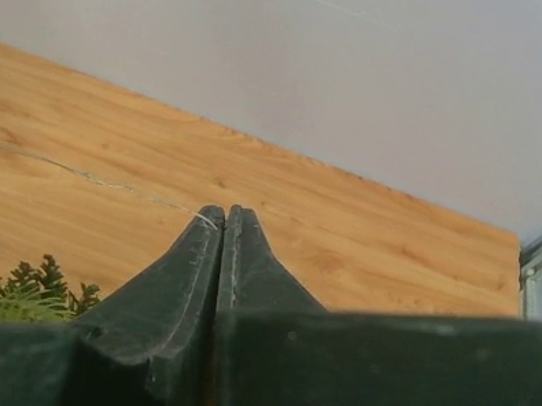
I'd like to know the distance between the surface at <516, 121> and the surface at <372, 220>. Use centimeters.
My estimate is 20.8 cm.

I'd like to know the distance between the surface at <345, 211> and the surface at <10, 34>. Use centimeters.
My estimate is 49.4 cm.

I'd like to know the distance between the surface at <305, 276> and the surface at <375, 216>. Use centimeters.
My estimate is 13.5 cm.

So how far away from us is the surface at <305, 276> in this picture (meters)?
The depth is 0.695 m.

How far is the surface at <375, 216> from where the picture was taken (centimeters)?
Roughly 76.5 cm from the viewpoint.

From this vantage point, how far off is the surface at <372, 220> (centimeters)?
It's roughly 76.0 cm from the lens.

